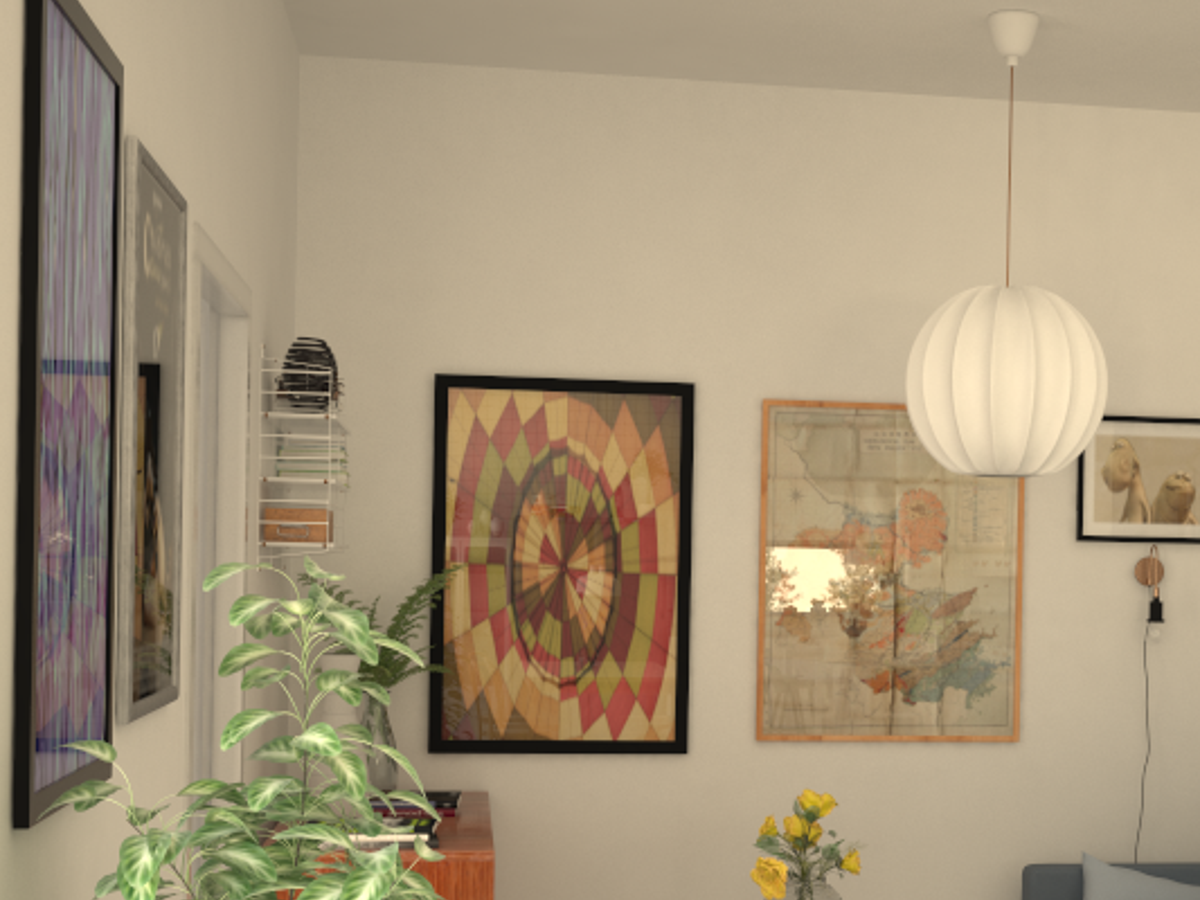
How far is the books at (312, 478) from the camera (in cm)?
549.5
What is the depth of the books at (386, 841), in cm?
484.7
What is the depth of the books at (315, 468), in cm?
548.6
